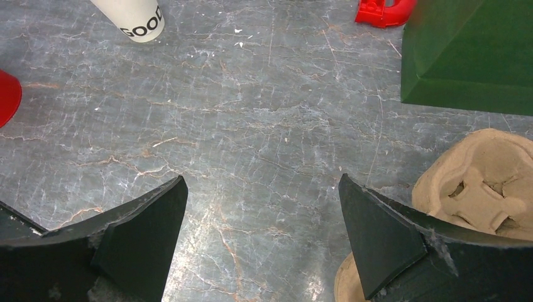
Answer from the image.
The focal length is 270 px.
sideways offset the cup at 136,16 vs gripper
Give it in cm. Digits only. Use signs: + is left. 17.2
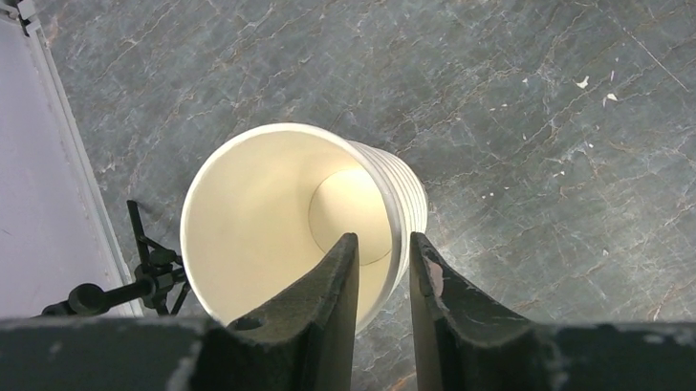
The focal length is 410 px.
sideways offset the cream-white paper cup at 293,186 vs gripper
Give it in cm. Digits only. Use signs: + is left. 4.6
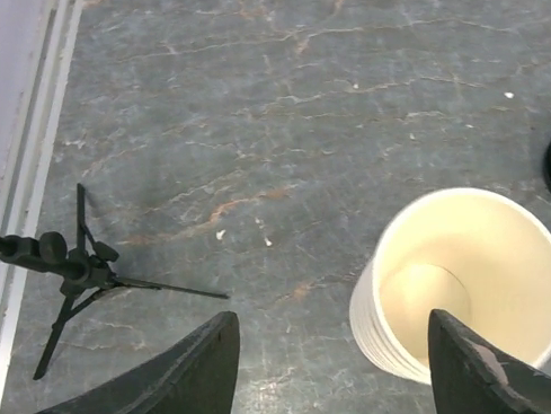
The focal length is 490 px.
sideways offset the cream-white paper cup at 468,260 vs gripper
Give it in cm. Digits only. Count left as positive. -8.0
